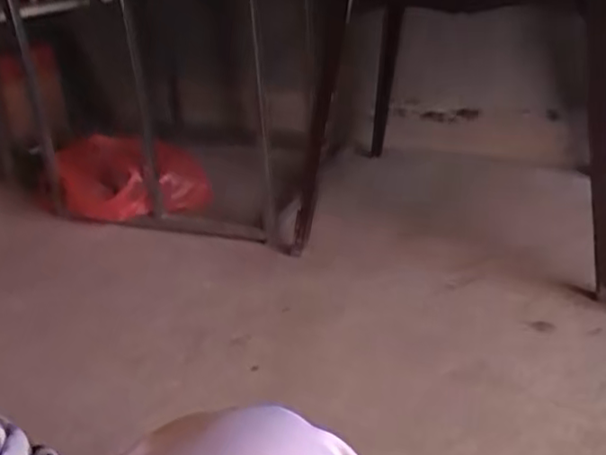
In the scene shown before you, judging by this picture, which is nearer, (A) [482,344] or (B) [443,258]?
(A) [482,344]

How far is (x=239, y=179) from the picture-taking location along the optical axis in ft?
5.736

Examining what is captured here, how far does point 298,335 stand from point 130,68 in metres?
0.682

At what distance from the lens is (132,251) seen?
4.964 feet

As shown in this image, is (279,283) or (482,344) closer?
(482,344)

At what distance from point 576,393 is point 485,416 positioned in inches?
6.35

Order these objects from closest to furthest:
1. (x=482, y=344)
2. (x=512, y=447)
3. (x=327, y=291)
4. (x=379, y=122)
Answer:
(x=512, y=447) < (x=482, y=344) < (x=327, y=291) < (x=379, y=122)

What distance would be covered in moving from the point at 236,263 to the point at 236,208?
34.9cm

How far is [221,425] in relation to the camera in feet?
1.206

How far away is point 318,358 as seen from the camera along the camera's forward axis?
1.140 meters

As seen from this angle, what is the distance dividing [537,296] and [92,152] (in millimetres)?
1081

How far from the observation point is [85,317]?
1305mm

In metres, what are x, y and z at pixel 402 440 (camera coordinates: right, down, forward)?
(0.149, 0.319, 0.969)

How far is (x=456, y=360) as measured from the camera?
3.721 feet

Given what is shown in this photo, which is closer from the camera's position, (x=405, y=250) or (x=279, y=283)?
(x=279, y=283)

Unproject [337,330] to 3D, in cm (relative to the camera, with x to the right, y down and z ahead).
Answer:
(6.5, 19.2, 120.4)

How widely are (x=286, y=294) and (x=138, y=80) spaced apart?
0.596m

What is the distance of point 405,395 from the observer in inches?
41.59

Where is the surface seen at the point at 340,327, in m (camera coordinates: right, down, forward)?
(0.070, 0.189, 1.215)

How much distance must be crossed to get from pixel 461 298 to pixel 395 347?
213mm

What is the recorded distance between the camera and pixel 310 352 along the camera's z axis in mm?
1154

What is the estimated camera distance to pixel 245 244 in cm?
148.8

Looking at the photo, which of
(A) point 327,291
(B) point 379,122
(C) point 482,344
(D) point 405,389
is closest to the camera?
(D) point 405,389
